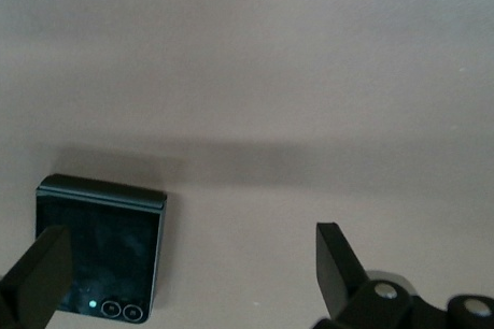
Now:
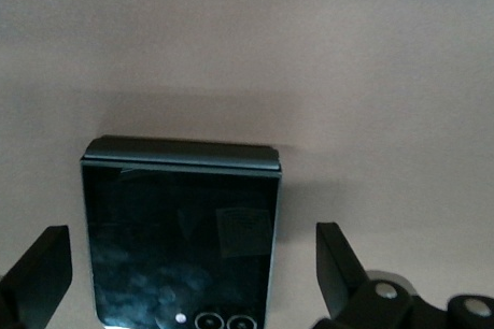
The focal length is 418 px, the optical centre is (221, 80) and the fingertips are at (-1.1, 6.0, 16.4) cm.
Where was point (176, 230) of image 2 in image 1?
[93, 242]
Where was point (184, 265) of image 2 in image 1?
[97, 266]
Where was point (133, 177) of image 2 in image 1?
[69, 204]
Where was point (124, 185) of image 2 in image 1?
[62, 209]
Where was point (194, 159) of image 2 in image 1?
[110, 196]
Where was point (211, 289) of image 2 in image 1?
[114, 285]
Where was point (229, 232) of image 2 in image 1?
[128, 246]
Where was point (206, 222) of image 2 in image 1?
[113, 237]
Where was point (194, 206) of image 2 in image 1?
[106, 227]
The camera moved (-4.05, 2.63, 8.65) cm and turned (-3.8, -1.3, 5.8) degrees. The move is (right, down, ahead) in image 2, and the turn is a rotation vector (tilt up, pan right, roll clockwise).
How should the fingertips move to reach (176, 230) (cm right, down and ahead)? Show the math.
Same point in image 1: (93, 242)
Lens distortion: small
With the camera's turn undone = (93, 242) rotated by (3.8, 1.3, -5.8) degrees = (121, 221)
Disparity in x = 121 - 176 = -55 px
Pixels from centre = 121 - 221 = -100 px
Depth = (focal length · move right - pixels from centre · move ahead) / disparity = (418 · (-4.05) - (-100) · 8.65) / (-55) = (-1692.9 - (-865)) / (-55) = -827.9 / (-55) = 15.1 cm
Right of the camera = (x - centre x) · depth / focal length = (176 - 221) · 15.1 / 418 = -1.6 cm
Down from the camera = (y - centre y) · depth / focal length = (230 - 80) · 15.1 / 418 = 5.4 cm
Offset = (right, down, depth) - fingertips = (-1.6, 5.4, 15.1) - (-1.1, 6.0, 16.4) = (-0.5, -0.6, -1.3) cm
Between the fingers? yes
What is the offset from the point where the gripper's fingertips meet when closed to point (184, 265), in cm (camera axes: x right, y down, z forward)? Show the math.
Same point in image 1: (97, 266)
Lens distortion: small
With the camera's turn undone = (97, 266) rotated by (3.8, 1.3, -5.8) degrees = (128, 243)
Disparity in x = 128 - 184 = -56 px
Pixels from centre = 128 - 221 = -93 px
Depth = (focal length · move right - pixels from centre · move ahead) / disparity = (418 · (-4.05) - (-93) · 8.65) / (-56) = (-1692.9 - (-804.45)) / (-56) = -888.45 / (-56) = 15.9 cm
Right of the camera = (x - centre x) · depth / focal length = (184 - 221) · 15.9 / 418 = -1.4 cm
Down from the camera = (y - centre y) · depth / focal length = (265 - 80) · 15.9 / 418 = 7.0 cm
Offset = (right, down, depth) - fingertips = (-1.4, 7.0, 15.9) - (-1.1, 6.0, 16.4) = (-0.3, 1.0, -0.5) cm
Between the fingers? yes
